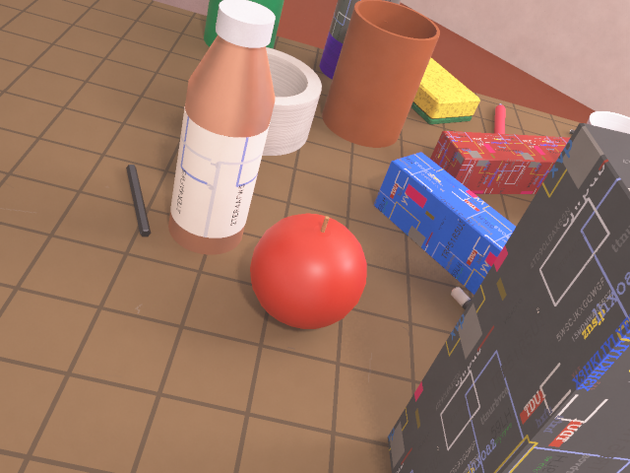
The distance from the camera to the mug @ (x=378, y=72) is 20.3 in.
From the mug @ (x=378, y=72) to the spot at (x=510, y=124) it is 8.9 in.
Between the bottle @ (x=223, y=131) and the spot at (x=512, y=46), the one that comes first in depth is the bottle @ (x=223, y=131).
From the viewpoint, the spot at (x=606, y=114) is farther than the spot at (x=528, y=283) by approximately 11.8 in.
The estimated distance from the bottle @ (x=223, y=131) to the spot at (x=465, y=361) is 7.1 in.
